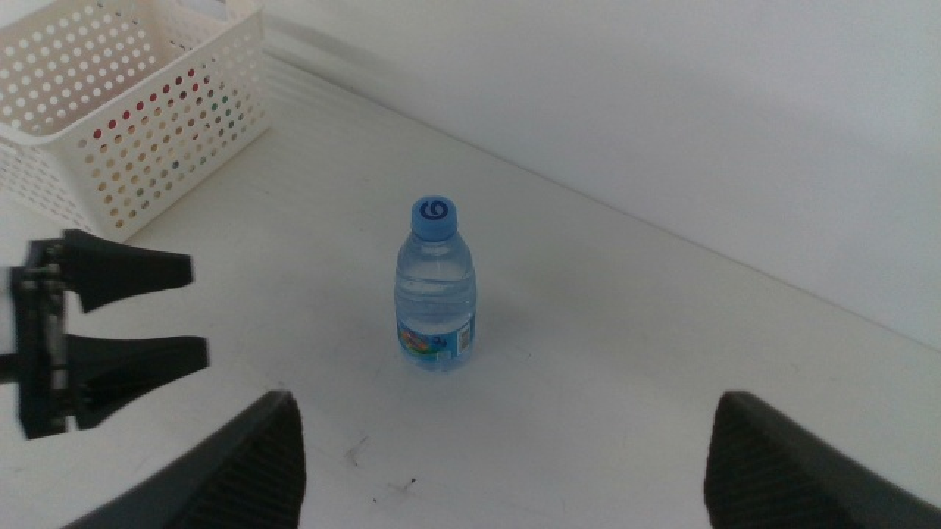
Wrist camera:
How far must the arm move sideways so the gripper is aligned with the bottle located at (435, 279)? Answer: 3 cm to the left.
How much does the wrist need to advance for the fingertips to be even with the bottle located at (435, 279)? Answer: 34 cm.
